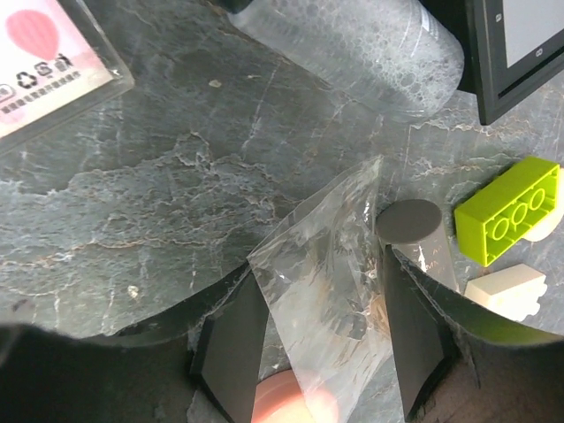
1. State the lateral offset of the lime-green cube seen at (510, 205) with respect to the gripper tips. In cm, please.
Probably 9.9 centimeters right.
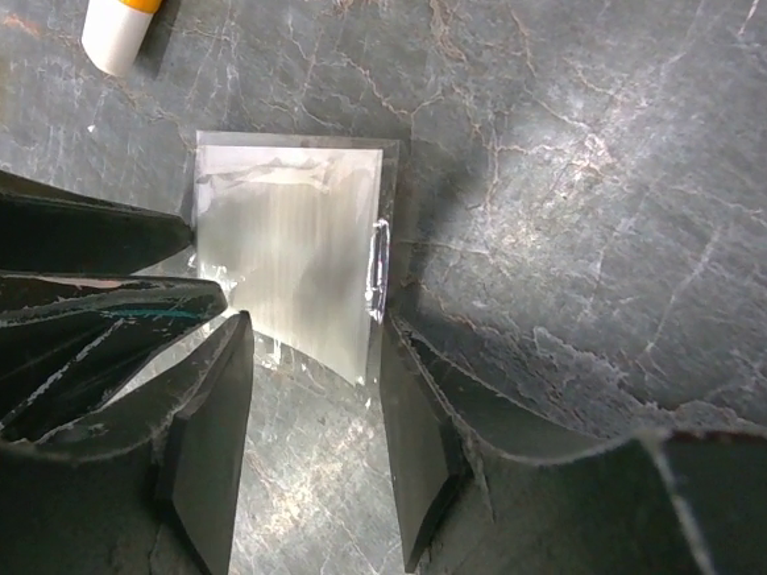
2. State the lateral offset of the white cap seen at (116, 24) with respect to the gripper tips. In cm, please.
Probably 7.4 centimeters left.
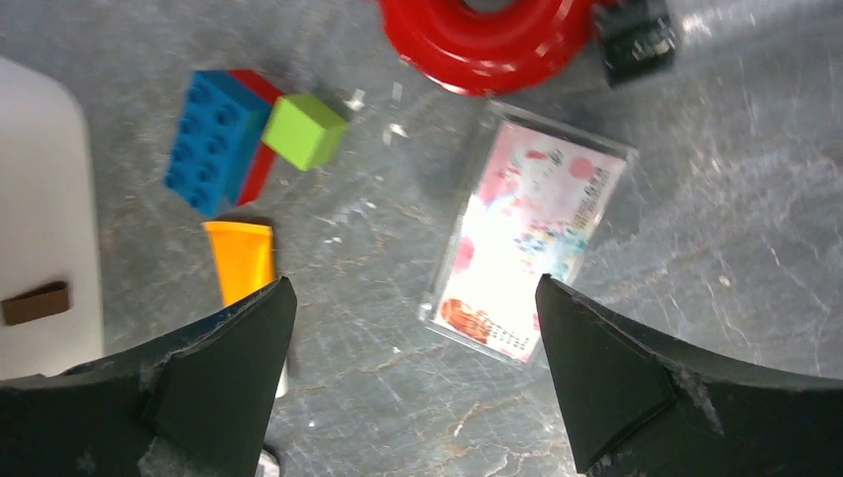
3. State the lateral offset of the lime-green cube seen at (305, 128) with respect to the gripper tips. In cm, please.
Probably 5.0 centimeters left.
